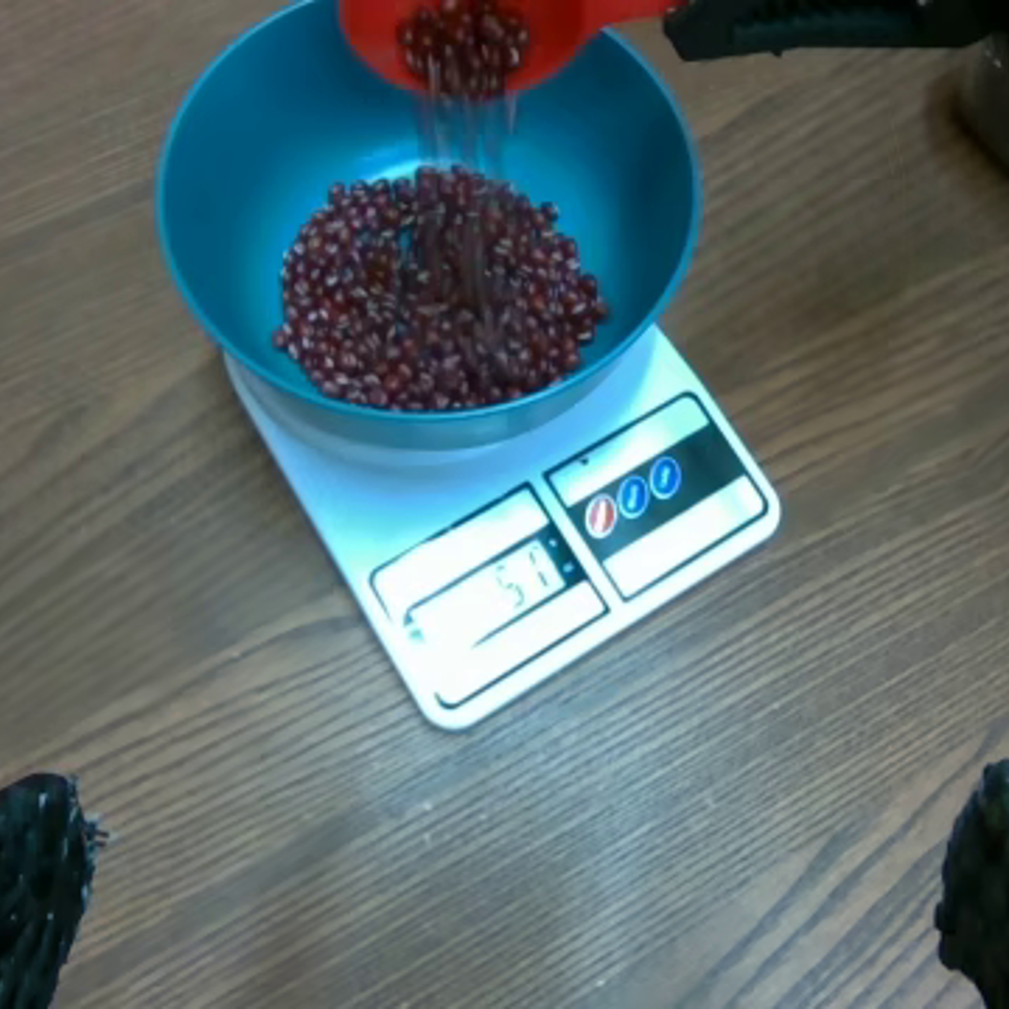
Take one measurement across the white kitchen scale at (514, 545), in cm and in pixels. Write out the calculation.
Real span ≈ 15.0 cm
Edges: (332, 551), (676, 353)
Span in pixels = √((676 − 332)² + (551 − 353)²) = 397 px
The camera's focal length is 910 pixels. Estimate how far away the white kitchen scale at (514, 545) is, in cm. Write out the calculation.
Depth = focal length × real span / span in pixels = 910 × 15.0 / 397 = 34.4 cm
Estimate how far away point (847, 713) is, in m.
0.33
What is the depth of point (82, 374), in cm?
36.7
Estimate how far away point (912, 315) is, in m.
0.39
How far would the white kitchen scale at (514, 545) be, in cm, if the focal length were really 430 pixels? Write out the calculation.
Depth = focal length × real span / span in pixels = 430 × 15.0 / 397 = 16.2 cm
